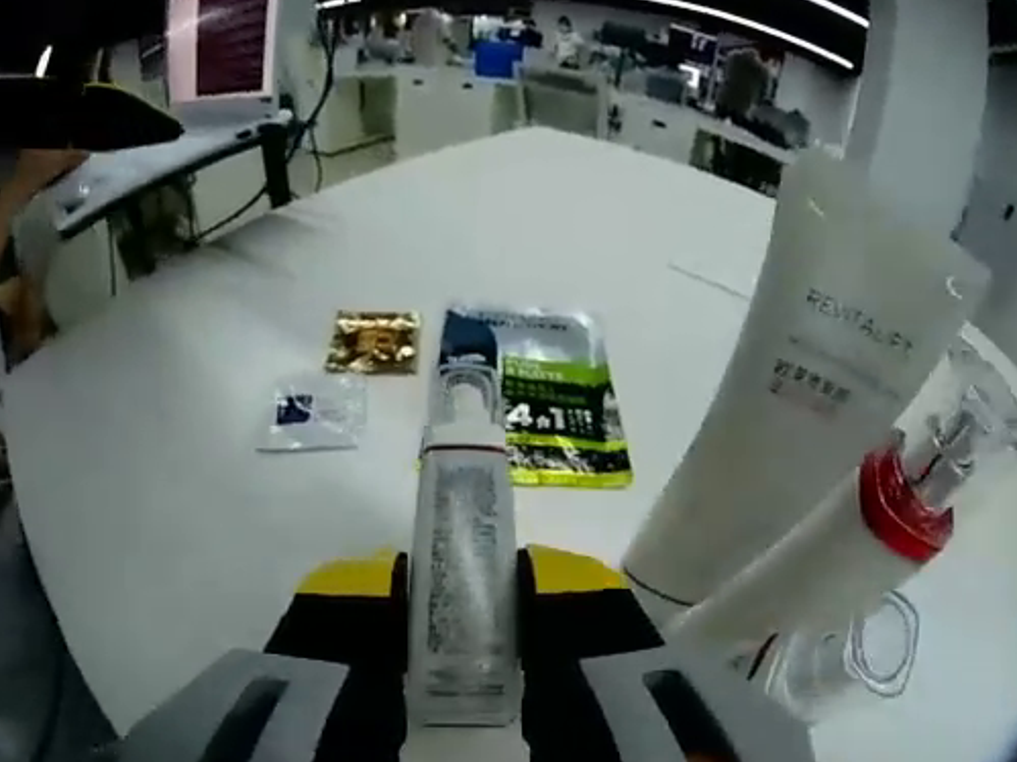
Suppose a hand passes sideways just in front of the lens, blocking the tall tube at (820, 402) later than the gold packet at (373, 343). From which side, right or left, did it enter?

left

If this scene were split into depth-ordered layers for compositing, would the layer for the tall tube at (820, 402) sit below the layer for the green sachet at (555, 406)?

no

Turn the image a quarter turn anticlockwise: which of the white tube at (463, 575) or the gold packet at (373, 343) is then nearer the right-hand edge?

the white tube

With x counting up from the image's left edge, would assigning the white tube at (463, 575)'s x to the tall tube at (820, 402) by mistake give an x that is too large or too small?

too small

To stack the green sachet at (555, 406) on top of the gold packet at (373, 343), which way across the picture must the green sachet at (555, 406) be moved, right or left?

left

Is it true that the white tube at (463, 575) is closer to the camera than the green sachet at (555, 406)?

yes

